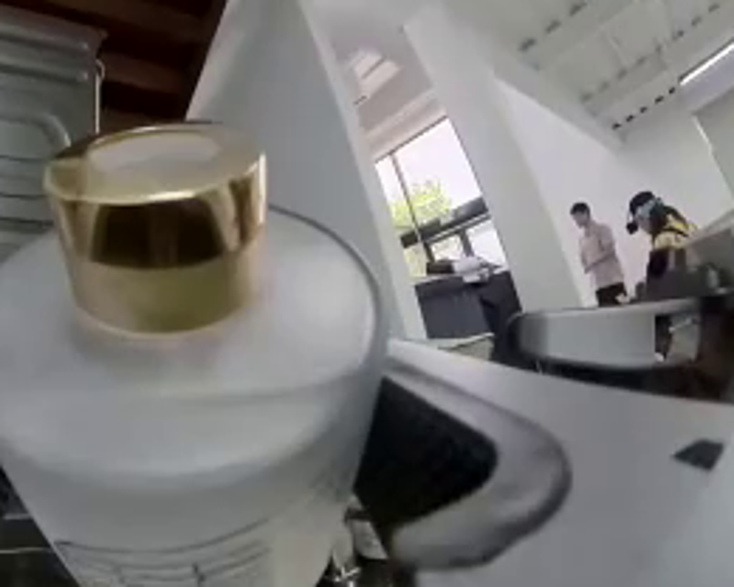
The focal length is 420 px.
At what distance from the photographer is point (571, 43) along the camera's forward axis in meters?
3.073

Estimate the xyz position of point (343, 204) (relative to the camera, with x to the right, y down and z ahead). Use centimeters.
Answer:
(-6.8, -27.4, 137.6)

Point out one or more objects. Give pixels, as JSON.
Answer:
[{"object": "bottle", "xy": [170, 433]}]

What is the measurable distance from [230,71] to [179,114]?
0.340 m

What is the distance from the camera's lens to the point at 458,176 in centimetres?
721.2

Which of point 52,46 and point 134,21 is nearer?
point 52,46

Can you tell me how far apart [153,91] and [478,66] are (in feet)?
5.101

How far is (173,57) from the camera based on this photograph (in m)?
1.596

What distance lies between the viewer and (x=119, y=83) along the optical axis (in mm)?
1445

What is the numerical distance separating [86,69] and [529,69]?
345.8 centimetres

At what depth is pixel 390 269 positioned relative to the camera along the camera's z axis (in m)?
1.297

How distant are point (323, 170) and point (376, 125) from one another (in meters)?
5.417

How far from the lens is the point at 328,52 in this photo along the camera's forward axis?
141.3 centimetres

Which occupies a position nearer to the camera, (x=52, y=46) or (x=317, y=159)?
(x=52, y=46)

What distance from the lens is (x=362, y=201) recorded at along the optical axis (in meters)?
1.333

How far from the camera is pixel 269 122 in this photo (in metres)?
1.556

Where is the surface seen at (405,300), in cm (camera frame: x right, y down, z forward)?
(10.6, 2.0, 130.8)
